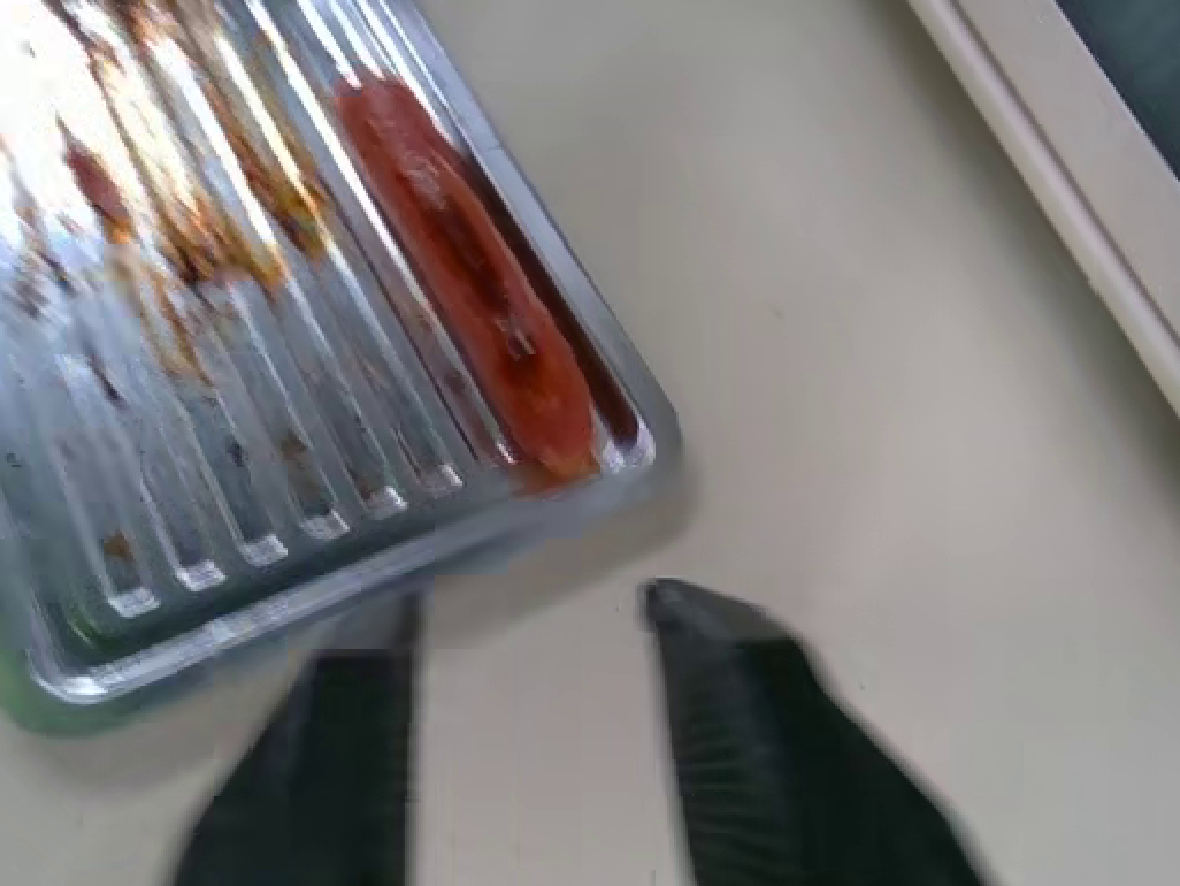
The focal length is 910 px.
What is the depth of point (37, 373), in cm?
17.8
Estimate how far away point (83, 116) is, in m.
0.200
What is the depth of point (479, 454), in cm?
19.2
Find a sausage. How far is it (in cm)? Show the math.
Position in the image: (474, 275)
Edges: (430, 300), (513, 256)
Span in pixels = √((513 − 430)² + (300 − 256)²) = 94 px
Physical span ≈ 2.1 cm
Distance = focal length × physical span ÷ span in pixels = 910 × 2.1 ÷ 94 = 20.3 cm
